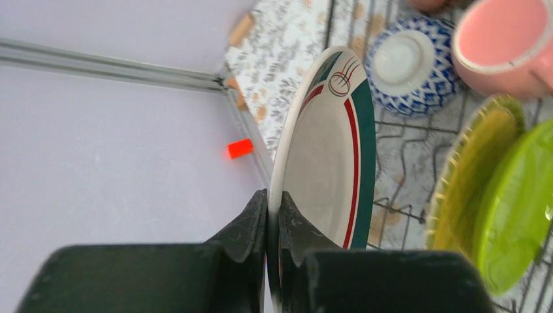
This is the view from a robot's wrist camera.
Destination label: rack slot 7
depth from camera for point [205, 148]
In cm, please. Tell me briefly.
About 59.3 cm from the camera.
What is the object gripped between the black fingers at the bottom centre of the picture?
It is a white plate with green and red bands near its rim.
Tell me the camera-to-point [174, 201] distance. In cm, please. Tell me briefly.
About 48.7 cm.
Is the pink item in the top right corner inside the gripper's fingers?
No, the pink item is not in the gripper's fingers.
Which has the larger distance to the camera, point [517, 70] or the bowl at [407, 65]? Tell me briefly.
The bowl at [407, 65] is more distant.
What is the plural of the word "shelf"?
The plural of "shelf" is "shelves".
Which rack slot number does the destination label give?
Rack slot 7
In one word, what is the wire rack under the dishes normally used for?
Drying
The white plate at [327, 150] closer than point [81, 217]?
Yes.
